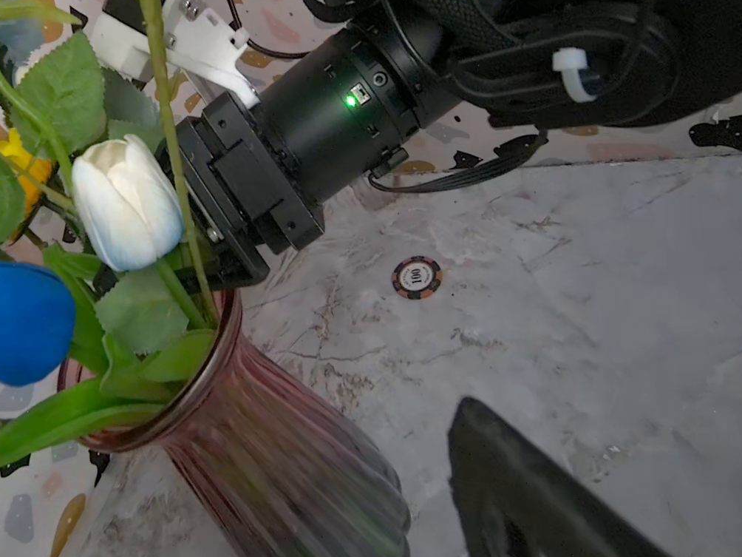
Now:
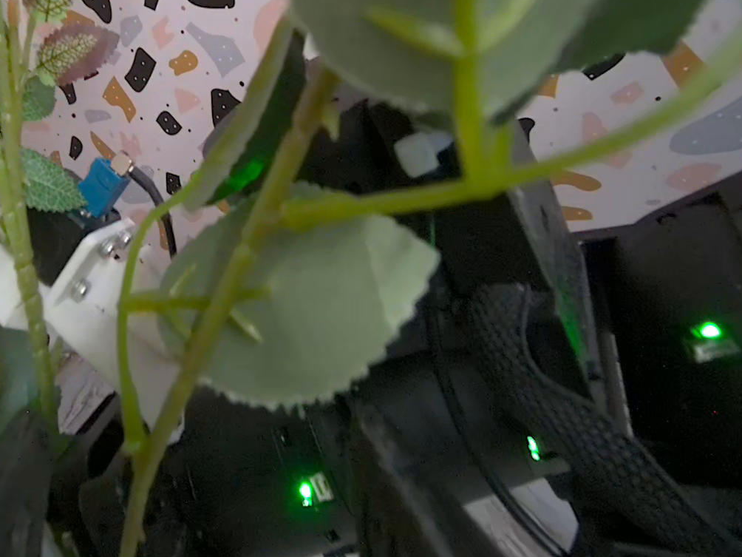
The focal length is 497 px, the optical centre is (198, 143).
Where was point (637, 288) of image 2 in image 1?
moved
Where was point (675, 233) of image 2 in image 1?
moved
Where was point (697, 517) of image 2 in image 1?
moved
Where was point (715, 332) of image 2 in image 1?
moved
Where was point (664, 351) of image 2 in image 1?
moved
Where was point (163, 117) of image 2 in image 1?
out of view
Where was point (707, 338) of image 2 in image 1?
moved
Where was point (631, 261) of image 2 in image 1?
moved
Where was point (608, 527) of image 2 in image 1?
moved
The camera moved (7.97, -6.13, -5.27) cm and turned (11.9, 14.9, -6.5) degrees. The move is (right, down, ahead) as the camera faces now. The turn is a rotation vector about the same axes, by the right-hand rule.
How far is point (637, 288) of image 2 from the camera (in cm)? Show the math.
Match in image 1: it moved, so can't triangulate
Depth by eye ≈ 12.5 cm
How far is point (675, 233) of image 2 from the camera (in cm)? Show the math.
Match in image 1: it moved, so can't triangulate
Depth by eye ≈ 12.3 cm
